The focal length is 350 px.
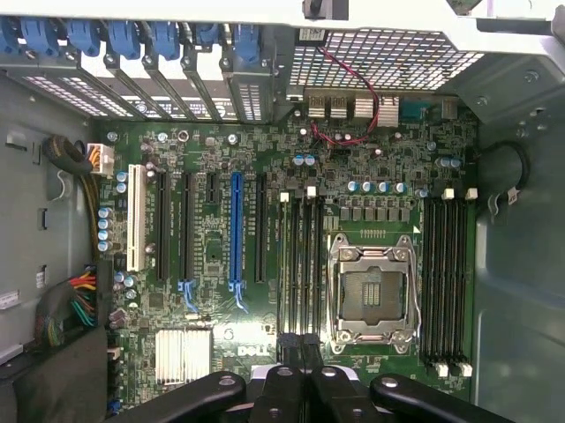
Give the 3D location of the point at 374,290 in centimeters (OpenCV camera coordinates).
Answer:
(8.0, 6.5, 30.0)

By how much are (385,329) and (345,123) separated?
0.592ft

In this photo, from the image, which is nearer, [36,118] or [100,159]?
[36,118]

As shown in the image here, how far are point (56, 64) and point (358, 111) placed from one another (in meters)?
0.201

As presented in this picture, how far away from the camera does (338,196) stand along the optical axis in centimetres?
30.1

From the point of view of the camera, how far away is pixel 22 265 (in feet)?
0.707

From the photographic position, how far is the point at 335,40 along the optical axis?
19.0 cm

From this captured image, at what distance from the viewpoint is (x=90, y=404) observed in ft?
0.812

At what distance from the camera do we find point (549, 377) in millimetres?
226

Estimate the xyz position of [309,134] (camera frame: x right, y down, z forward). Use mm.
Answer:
(24, -70, 299)

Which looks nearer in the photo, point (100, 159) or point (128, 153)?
point (100, 159)

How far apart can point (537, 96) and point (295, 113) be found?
0.163m

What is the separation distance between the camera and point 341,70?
231 millimetres

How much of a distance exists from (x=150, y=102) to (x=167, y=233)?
0.106 metres

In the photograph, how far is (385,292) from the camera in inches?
11.84

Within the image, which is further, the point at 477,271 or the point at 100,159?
the point at 477,271

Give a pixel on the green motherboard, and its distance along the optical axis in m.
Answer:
(212, 256), 0.297 m

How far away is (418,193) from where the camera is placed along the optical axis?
300 mm
